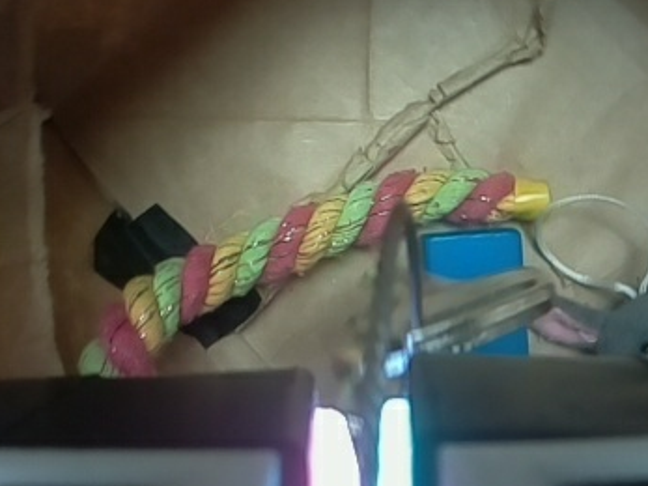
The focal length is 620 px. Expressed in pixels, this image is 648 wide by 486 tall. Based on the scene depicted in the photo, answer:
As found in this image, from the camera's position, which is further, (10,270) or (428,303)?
(428,303)

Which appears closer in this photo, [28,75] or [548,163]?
[28,75]

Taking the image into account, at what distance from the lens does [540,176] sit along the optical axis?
7.50 inches

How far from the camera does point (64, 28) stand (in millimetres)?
187

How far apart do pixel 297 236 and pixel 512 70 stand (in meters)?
0.085

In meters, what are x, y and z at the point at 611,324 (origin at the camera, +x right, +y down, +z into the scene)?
(0.082, 0.024, 0.175)

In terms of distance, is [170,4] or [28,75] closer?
[28,75]

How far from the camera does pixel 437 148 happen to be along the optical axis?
192 millimetres

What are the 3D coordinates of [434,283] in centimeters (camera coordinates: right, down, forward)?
(3.3, 1.2, 18.5)

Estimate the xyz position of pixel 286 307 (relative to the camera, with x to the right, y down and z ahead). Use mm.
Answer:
(-12, 21, 204)

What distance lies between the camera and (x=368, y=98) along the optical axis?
0.193 meters

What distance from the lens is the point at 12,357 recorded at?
0.416 ft

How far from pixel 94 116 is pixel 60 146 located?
0.59 inches

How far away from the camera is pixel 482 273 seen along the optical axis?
18.5 cm

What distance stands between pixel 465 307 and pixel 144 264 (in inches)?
4.01

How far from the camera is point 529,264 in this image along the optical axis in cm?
19.0

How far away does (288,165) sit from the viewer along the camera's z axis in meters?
0.197

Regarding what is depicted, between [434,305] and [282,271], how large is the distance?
45 millimetres

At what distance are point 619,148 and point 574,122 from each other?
0.053 ft

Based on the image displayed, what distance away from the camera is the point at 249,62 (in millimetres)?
196
